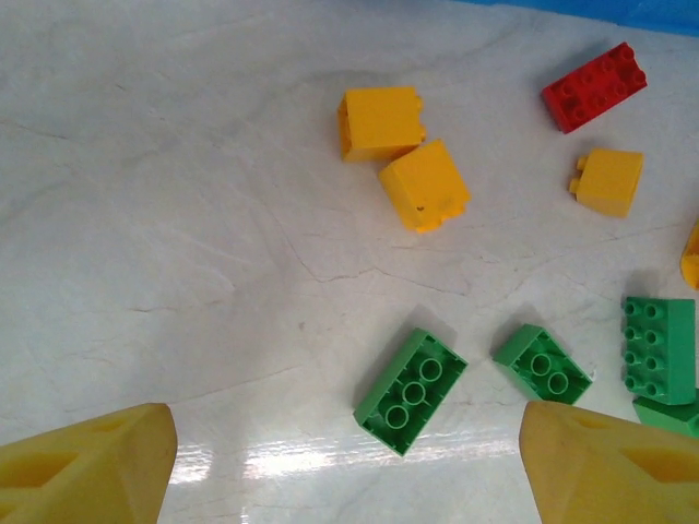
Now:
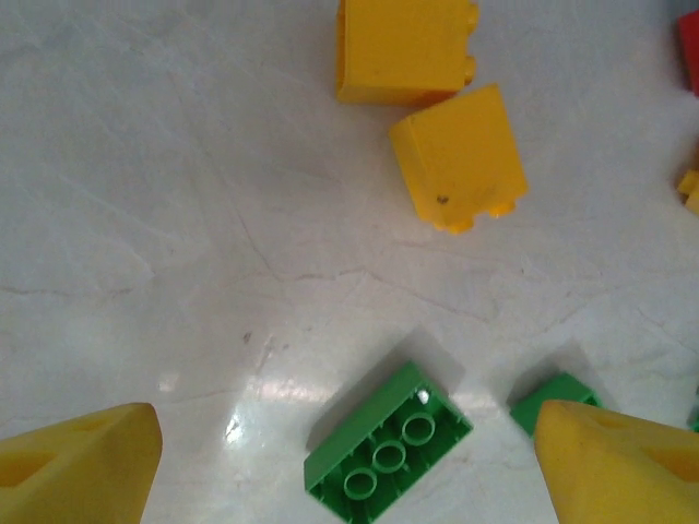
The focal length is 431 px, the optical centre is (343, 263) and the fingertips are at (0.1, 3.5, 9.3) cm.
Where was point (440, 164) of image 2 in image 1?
[415, 186]
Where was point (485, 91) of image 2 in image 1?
[435, 142]
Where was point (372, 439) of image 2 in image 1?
[400, 382]
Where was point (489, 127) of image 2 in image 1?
[440, 162]
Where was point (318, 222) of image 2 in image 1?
[341, 240]
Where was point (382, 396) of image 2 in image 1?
[401, 353]
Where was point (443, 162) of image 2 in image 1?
[416, 186]
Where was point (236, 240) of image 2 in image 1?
[288, 258]
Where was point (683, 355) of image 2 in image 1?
[604, 304]
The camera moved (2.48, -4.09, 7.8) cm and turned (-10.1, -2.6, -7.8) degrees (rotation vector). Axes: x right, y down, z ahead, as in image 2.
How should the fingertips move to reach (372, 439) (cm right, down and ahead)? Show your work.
In image 1: (400, 382)
Lens distortion: small
With the camera's turn undone = (400, 382) rotated by (10.1, 2.6, 7.8) degrees = (407, 312)
Parallax in y = 312 - 439 = -127 px
Pixels from centre = 312 - 263 = 49 px
Depth = (focal length * move down - pixels from centre * move ahead) / parallax = (431 * (-4.09) - 49 * 7.8) / (-127) = (-1762.79 - 382.2) / (-127) = -2144.99 / (-127) = 16.9 cm
Right of the camera = (x - centre x) * depth / focal length = (372 - 343) * 16.9 / 431 = 1.1 cm
Down from the camera = (y - centre y) * depth / focal length = (439 - 263) * 16.9 / 431 = 6.9 cm
Offset = (right, down, depth) - fingertips = (1.1, 6.9, 16.9) - (0.1, 3.5, 9.3) = (1.0, 3.4, 7.6) cm
If I closed now, would that point be between the fingertips? no
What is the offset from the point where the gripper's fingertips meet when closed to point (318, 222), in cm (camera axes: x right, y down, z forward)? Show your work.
In image 1: (341, 240)
Lens distortion: small
With the camera's turn undone = (341, 240) rotated by (10.1, 2.6, 7.8) degrees = (369, 164)
Parallax in y = 164 - 222 = -58 px
Pixels from centre = 164 - 263 = -99 px
Depth = (focal length * move down - pixels from centre * move ahead) / parallax = (431 * (-4.09) - (-99) * 7.8) / (-58) = (-1762.79 - (-772.2)) / (-58) = -990.59 / (-58) = 17.1 cm
Right of the camera = (x - centre x) * depth / focal length = (318 - 343) * 17.1 / 431 = -1.0 cm
Down from the camera = (y - centre y) * depth / focal length = (222 - 263) * 17.1 / 431 = -1.6 cm
Offset = (right, down, depth) - fingertips = (-1.0, -1.6, 17.1) - (0.1, 3.5, 9.3) = (-1.1, -5.1, 7.8) cm
If I closed now, would that point be between the fingertips? no
